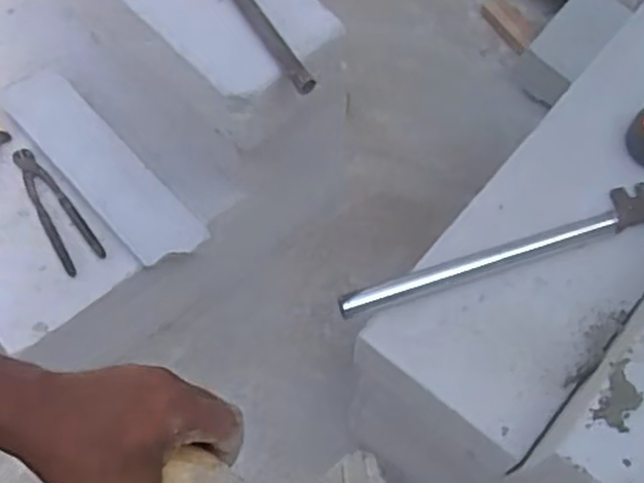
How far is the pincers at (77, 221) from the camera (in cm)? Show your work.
Edge pixels: (30, 150), (92, 253)
Physical size ~ 17.6 cm
Size in pixels = sqrt((92 - 30)**2 + (253 - 150)**2) = 120 px
Focal length ~ 760 px
Depth = focal length * physical size / size in pixels = 760 * 17.6 / 120 = 111.5 cm
